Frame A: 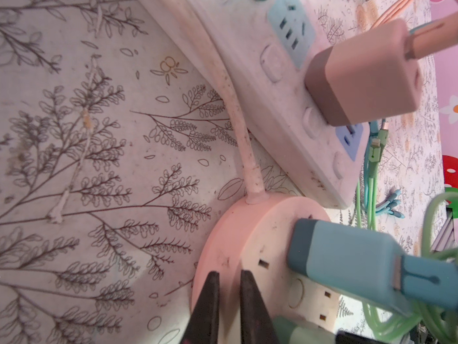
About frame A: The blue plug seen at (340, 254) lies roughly 5.1 cm from the fingertips.
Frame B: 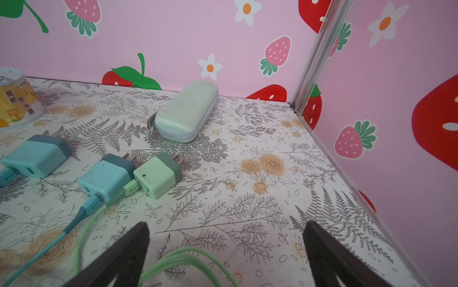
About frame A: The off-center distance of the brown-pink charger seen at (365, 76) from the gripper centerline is 6.7 cm to the right.
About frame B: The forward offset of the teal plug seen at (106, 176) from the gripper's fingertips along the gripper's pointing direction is 8.7 cm.
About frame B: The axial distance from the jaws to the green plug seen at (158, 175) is 9.6 cm.
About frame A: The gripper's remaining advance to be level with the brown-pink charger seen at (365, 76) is 5.0 cm.
